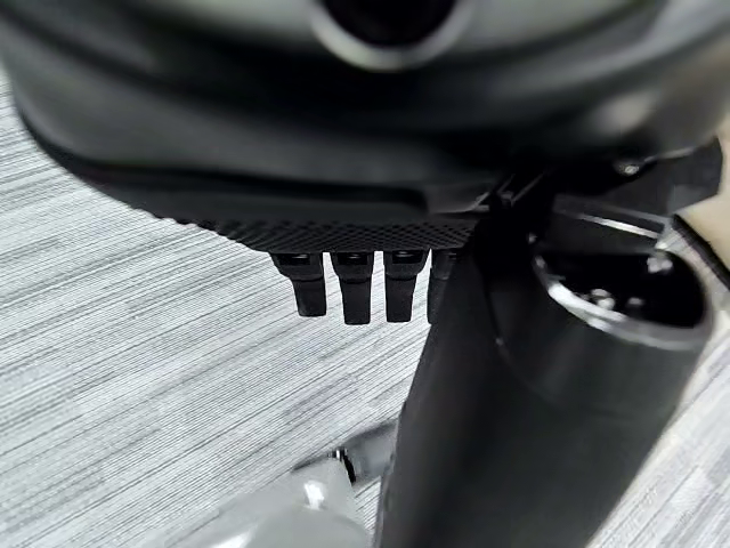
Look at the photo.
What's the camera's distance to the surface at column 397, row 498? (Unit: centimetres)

Approximately 10.1 cm.

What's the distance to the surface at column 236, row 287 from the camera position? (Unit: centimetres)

Approximately 60.9 cm.

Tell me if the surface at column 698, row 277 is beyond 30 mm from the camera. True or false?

True.

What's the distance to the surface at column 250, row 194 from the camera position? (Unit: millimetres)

Approximately 62 mm.

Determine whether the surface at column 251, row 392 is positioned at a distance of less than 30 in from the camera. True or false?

True.

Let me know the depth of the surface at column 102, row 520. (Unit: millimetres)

Approximately 478 mm.

